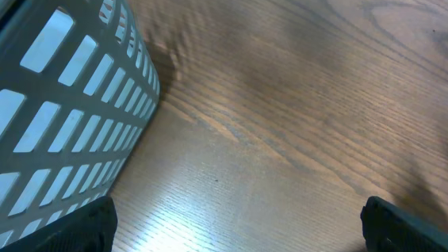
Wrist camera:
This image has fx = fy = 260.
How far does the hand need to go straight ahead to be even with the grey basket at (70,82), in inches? ~1.9 in.
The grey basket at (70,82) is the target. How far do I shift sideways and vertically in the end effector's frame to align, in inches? Left 3.2 in / up 1.3 in.
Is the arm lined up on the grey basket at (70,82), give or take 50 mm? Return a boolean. False
